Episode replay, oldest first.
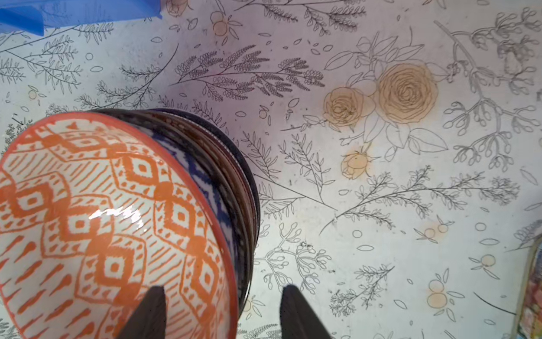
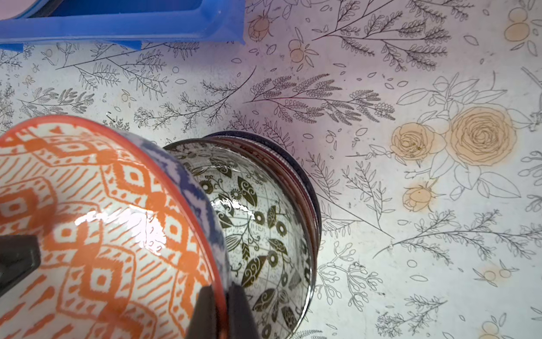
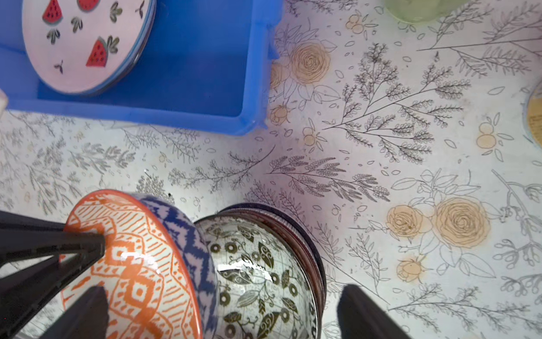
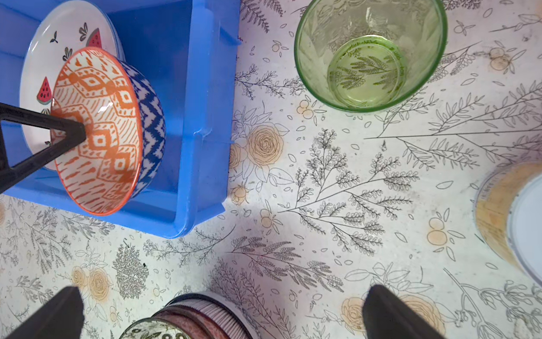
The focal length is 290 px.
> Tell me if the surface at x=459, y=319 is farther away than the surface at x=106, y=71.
Yep.
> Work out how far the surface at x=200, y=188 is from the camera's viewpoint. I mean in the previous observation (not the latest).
Approx. 32.4 centimeters.
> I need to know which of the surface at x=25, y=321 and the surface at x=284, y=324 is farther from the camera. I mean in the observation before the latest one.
The surface at x=284, y=324.
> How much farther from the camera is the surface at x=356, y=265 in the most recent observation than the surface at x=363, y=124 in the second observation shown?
4.1 centimeters.
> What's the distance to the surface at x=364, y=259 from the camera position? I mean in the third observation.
Approx. 29.7 centimeters.
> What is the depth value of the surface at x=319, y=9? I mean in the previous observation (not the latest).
Approx. 28.7 centimeters.
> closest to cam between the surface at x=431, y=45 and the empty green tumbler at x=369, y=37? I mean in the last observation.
The surface at x=431, y=45.
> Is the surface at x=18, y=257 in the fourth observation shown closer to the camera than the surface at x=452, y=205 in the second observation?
Nope.
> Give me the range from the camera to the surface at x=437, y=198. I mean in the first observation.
Approx. 22.8 centimeters.
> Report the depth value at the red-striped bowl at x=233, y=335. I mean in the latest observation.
Approx. 23.5 centimeters.
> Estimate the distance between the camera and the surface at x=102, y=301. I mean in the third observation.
Approx. 8.9 centimeters.
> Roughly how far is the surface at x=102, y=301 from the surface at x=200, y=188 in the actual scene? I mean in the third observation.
Approx. 23.7 centimeters.
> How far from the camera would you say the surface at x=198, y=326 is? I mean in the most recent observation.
Approx. 22.7 centimeters.
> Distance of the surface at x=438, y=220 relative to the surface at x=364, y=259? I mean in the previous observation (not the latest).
Approx. 6.9 centimeters.
